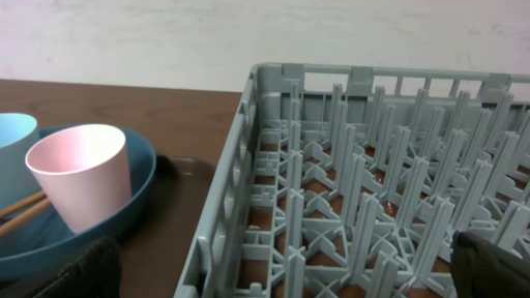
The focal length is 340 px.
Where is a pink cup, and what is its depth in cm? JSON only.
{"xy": [96, 187], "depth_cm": 26.9}
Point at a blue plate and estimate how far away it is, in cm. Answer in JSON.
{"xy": [25, 260], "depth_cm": 23.6}
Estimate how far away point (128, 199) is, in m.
0.308
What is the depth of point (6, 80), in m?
0.632
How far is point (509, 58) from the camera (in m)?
0.541
